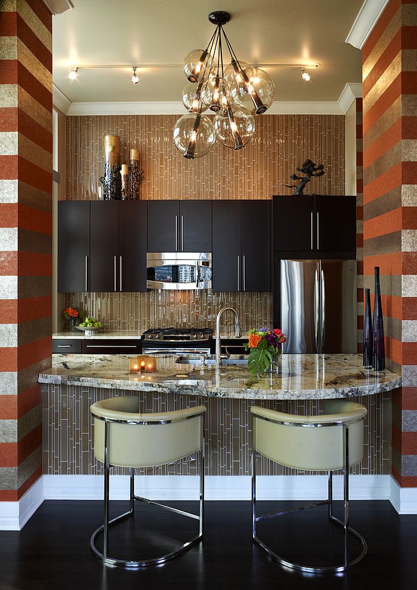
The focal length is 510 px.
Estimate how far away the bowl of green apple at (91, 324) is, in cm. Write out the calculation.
Edges: (77, 326), (103, 325)
True span ≈ 28.0 cm
Span in pixels = √((103 − 77)² + (326 − 325)²) = 26 px
Distance = focal length × true span / span in pixels = 510 × 28.0 / 26 = 549.2 cm
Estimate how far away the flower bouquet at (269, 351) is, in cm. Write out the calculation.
Edges: (262, 328), (262, 374)
True span ≈ 27.8 cm
Span in pixels = 374 − 328 = 46 px
Distance = focal length × true span / span in pixels = 510 × 27.8 / 46 = 308.2 cm
